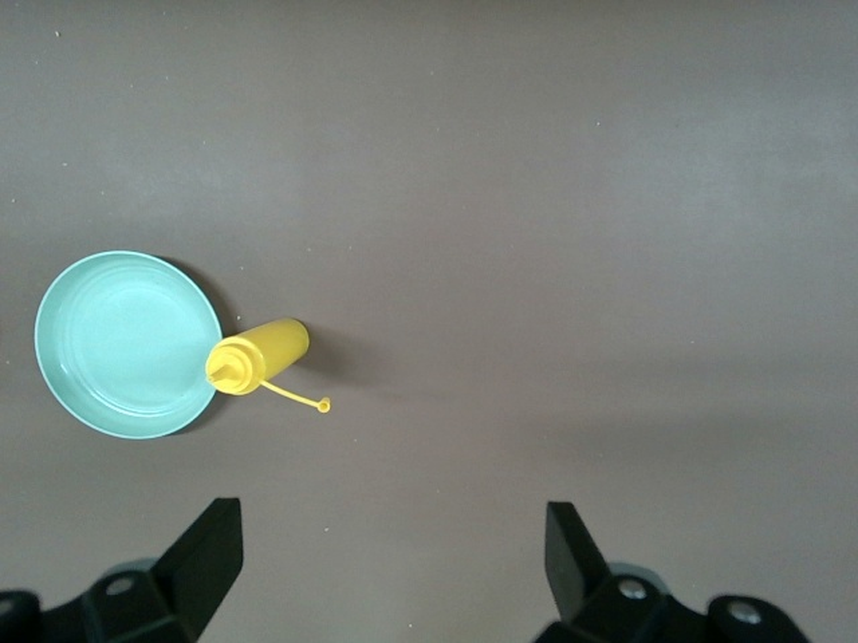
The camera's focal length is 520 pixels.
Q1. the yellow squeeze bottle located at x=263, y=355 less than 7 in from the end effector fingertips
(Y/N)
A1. N

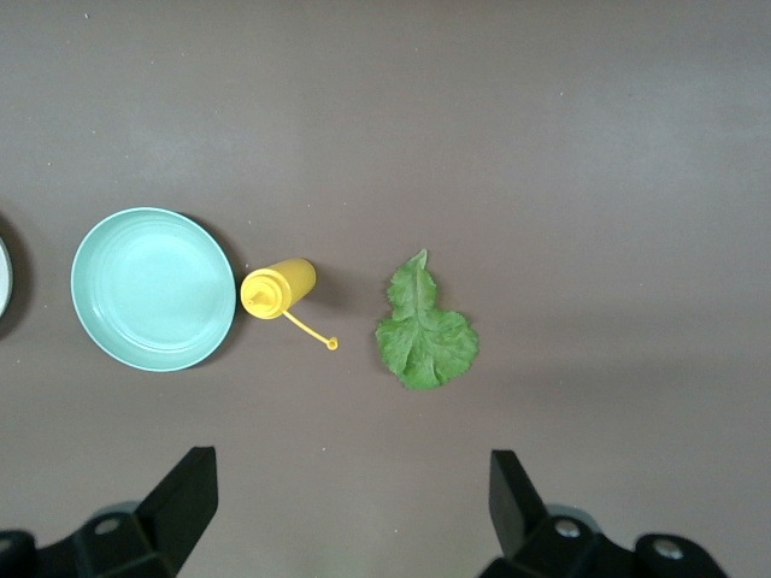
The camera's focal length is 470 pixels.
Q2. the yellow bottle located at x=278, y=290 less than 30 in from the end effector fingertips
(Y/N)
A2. Y

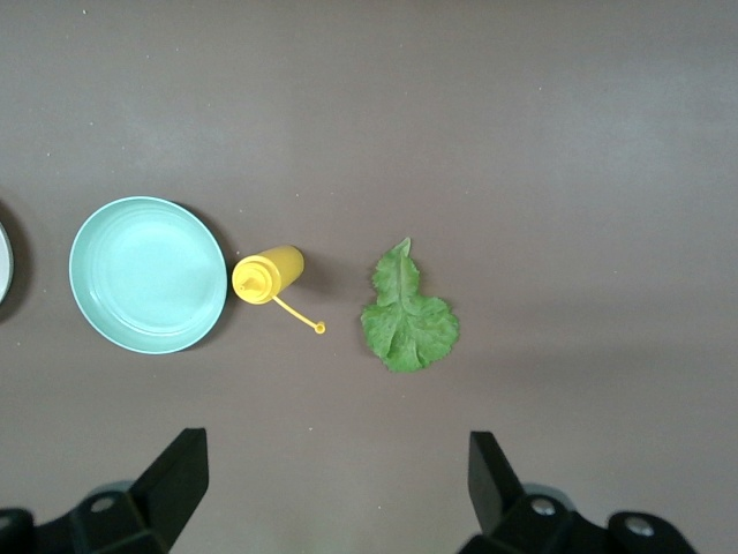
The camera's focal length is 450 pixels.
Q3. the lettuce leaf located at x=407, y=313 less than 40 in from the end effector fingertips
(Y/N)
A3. Y

